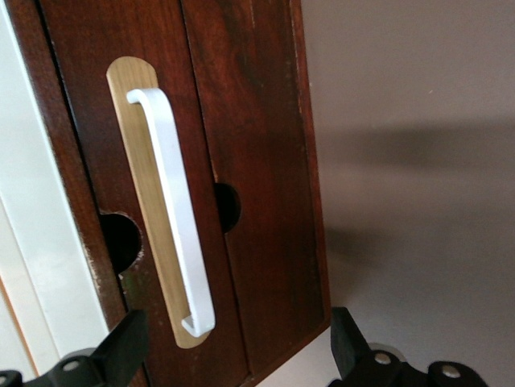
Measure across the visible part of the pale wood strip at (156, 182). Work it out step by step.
True span ~ 21.0 cm
Edges: (127, 56), (195, 346)
Span in the image = sqrt((195 - 127)**2 + (346 - 56)**2) = 298 px
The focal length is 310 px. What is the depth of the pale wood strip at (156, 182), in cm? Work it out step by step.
Distance = focal length * true span / span in the image = 310 * 21.0 / 298 = 21.8 cm
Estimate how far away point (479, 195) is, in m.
0.199
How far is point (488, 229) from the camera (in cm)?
20.0
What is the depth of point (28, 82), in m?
0.162
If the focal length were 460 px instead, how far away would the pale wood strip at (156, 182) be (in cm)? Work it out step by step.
Distance = focal length * true span / span in the image = 460 * 21.0 / 298 = 32.4 cm
